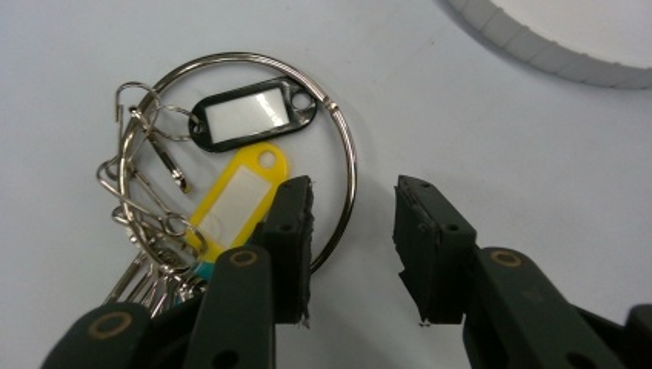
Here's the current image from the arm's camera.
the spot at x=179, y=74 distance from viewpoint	0.12 m
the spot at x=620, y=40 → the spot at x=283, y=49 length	0.11 m
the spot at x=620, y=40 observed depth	0.11 m
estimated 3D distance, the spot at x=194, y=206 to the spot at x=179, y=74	0.05 m
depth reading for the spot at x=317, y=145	0.12 m
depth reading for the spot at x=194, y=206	0.12 m
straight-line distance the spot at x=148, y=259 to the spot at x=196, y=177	0.03 m
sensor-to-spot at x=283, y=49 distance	0.13 m
